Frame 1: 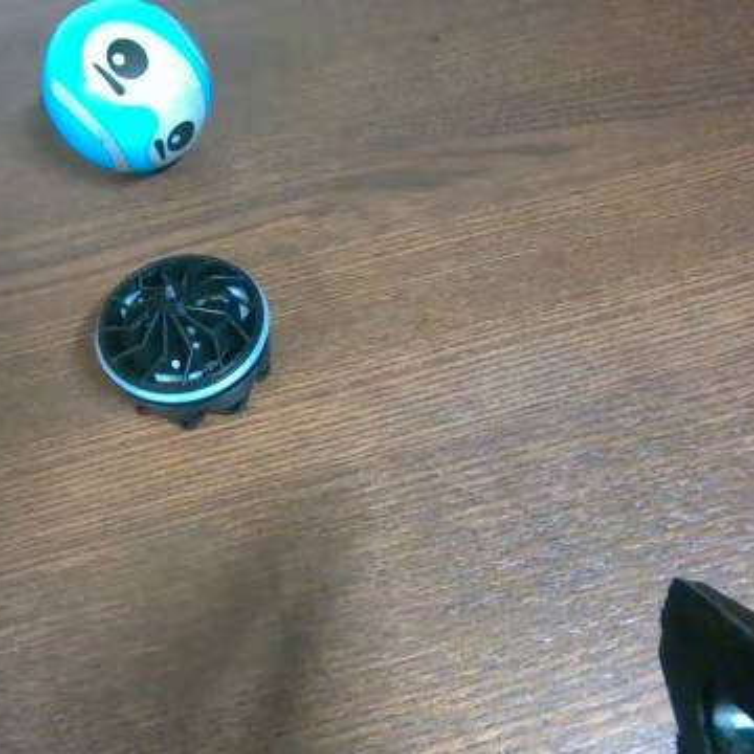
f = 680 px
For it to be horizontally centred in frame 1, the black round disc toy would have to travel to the right.
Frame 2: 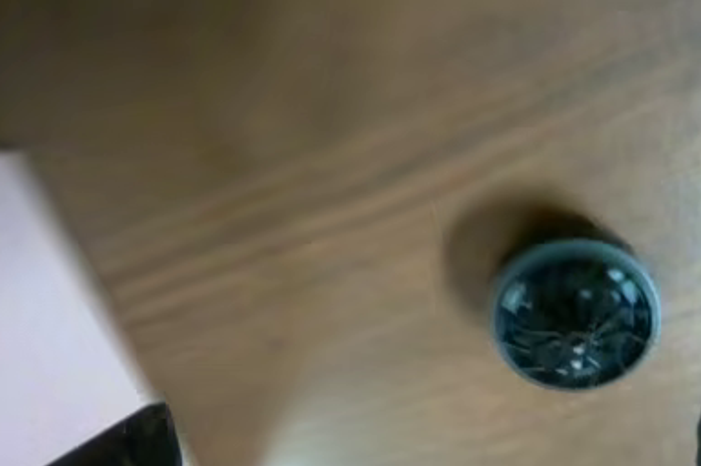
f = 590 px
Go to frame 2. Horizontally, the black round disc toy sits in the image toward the right.
